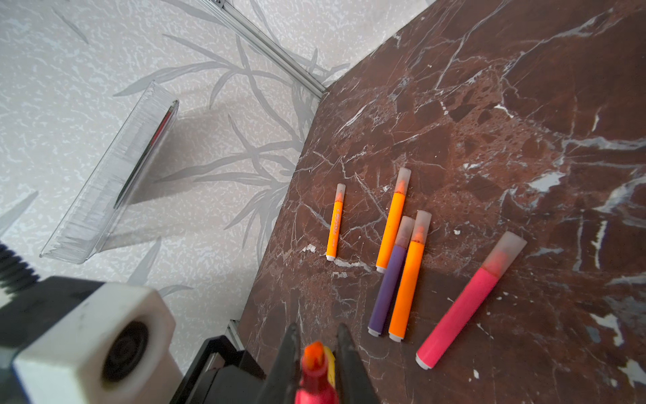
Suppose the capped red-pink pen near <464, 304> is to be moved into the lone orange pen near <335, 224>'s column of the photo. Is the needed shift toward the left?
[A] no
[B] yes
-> B
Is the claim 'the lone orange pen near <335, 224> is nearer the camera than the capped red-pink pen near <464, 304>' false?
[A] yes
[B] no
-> A
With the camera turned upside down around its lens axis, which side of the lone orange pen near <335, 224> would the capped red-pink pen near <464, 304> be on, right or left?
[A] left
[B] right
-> A
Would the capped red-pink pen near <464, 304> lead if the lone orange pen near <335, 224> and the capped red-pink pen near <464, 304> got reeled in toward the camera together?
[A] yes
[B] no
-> A
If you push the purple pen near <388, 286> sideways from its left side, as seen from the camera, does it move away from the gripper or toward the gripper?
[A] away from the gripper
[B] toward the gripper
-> A
